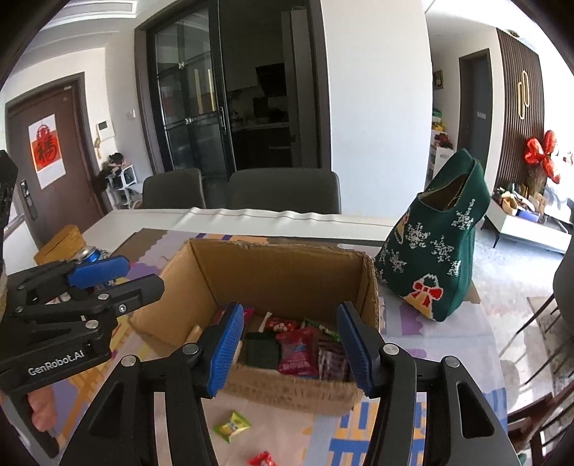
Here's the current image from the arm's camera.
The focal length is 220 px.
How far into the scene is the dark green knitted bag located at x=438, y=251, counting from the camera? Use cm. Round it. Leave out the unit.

26

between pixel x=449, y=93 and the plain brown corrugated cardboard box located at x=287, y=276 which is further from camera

pixel x=449, y=93

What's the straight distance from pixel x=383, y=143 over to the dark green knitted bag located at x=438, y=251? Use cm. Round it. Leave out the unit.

108

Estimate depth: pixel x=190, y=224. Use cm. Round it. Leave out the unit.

64

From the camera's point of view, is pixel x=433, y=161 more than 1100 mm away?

Yes

